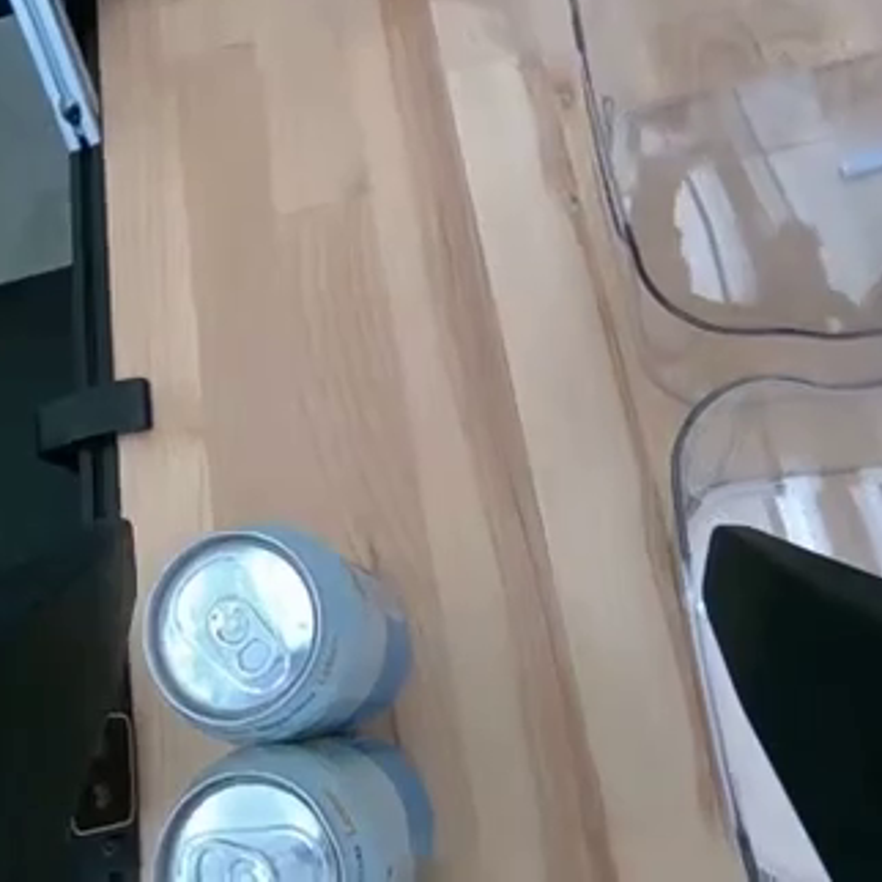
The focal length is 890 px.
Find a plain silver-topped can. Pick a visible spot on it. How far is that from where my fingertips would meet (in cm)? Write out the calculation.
Where the fingertips would meet: pixel (425, 546), depth ≈ 10.9 cm
Plain silver-topped can: pixel (275, 625), depth ≈ 25.3 cm
Forward = object depth - fingertip depth = 25.3 - 10.9 = 14.4 cm
Right of the fingertips ≈ -2.9 cm
Down from the fingertips ≈ 4.7 cm
Total distance = √(forward² + right² + down²) = √(14.4² + (-2.9)² + 4.7²) = 15.4 cm
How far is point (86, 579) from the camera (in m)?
0.089
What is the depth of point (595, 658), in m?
0.340
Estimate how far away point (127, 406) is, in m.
0.417
